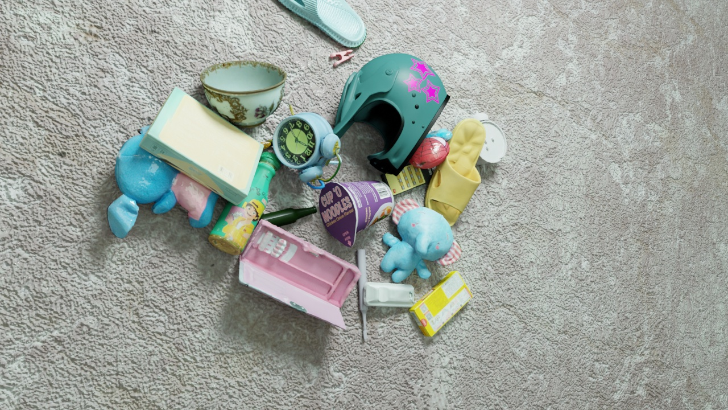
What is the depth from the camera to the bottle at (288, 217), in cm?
104.8
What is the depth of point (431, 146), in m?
1.163
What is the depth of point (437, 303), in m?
1.173
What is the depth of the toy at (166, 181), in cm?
92.1
